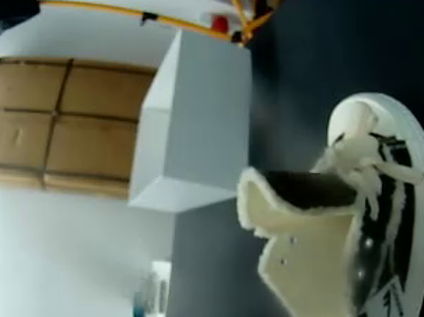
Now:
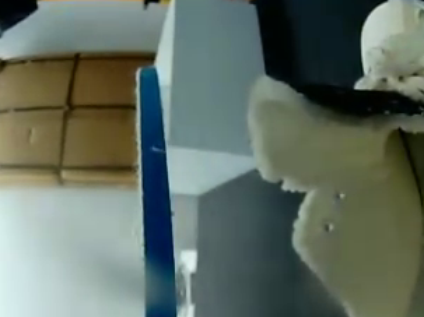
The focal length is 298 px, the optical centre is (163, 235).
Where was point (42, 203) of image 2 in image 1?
[23, 204]
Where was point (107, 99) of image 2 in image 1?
[94, 109]
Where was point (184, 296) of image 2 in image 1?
[152, 304]
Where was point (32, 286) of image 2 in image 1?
[7, 285]
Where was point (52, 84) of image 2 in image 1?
[43, 88]
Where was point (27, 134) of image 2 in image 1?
[14, 135]
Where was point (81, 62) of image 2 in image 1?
[74, 69]
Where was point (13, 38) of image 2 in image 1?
[10, 37]
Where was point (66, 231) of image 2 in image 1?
[44, 233]
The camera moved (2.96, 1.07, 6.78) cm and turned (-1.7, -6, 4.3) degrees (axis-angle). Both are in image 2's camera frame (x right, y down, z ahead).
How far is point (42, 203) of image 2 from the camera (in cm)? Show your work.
In image 1: (23, 204)
Lens distortion: too large to triangulate
Estimated depth ~ 152.0 cm
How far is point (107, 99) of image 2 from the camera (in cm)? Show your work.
In image 1: (94, 109)
Lens distortion: too large to triangulate
Estimated depth ~ 146.4 cm
